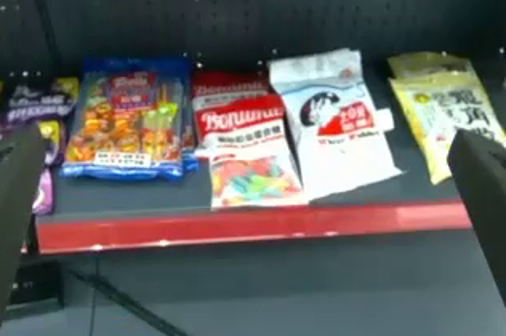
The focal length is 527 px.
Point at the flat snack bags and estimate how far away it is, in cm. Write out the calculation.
Location: (131, 135)
Edge pixels: (72, 119), (191, 119)
Size in the image = 191 - 72 = 119 px
True size: about 16.4 cm
Depth = focal length * true size / size in the image = 527 * 16.4 / 119 = 72.6 cm
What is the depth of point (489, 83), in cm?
82.3
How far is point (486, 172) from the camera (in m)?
0.110
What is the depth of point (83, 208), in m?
0.656
